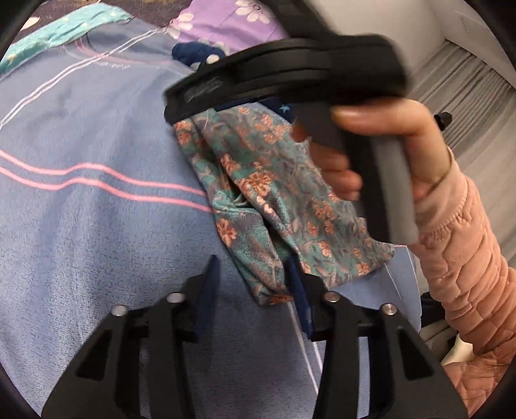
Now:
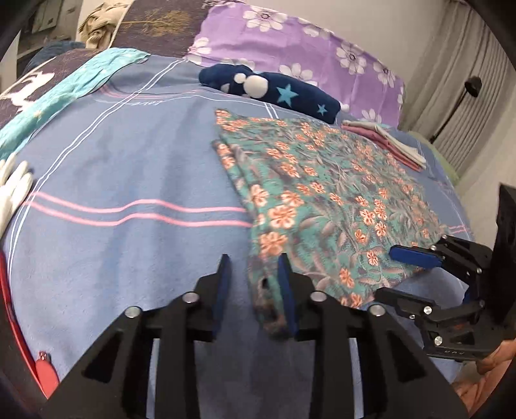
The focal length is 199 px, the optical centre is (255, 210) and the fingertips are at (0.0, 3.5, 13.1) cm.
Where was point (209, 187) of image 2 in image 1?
[160, 161]
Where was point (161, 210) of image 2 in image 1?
[107, 178]
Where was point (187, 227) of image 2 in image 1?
[132, 200]
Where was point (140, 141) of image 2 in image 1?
[98, 103]
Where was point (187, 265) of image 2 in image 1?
[128, 242]
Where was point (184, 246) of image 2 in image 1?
[127, 221]
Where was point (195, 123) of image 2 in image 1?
[158, 94]
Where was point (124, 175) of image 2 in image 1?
[74, 135]
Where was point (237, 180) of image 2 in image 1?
[192, 159]
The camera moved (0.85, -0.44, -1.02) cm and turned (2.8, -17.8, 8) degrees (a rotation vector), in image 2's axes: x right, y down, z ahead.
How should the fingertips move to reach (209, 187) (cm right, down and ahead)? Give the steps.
In image 1: (160, 161)
Lens distortion: too large to triangulate
Depth ≈ 18.7 cm
Right of the camera = (x − centre x) × depth ÷ focal length = (209 − 255) × 18.7 ÷ 199 = -4.3 cm
Down from the camera = (y − centre y) × depth ÷ focal length = (187 − 210) × 18.7 ÷ 199 = -2.2 cm
From the fingertips = (right, down, depth) − fingertips = (-4.3, -2.2, 18.7) − (0.0, 3.5, 13.1) = (-4.3, -5.7, 5.6) cm
Between the fingers? no
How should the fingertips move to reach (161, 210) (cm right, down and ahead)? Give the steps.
In image 1: (107, 178)
Lens distortion: too large to triangulate
Depth ≈ 15.9 cm
Right of the camera ≈ -8.1 cm
Down from the camera ≈ 0.0 cm
From the fingertips = (right, down, depth) − fingertips = (-8.1, 0.0, 15.9) − (0.0, 3.5, 13.1) = (-8.1, -3.5, 2.8) cm
Between the fingers? no
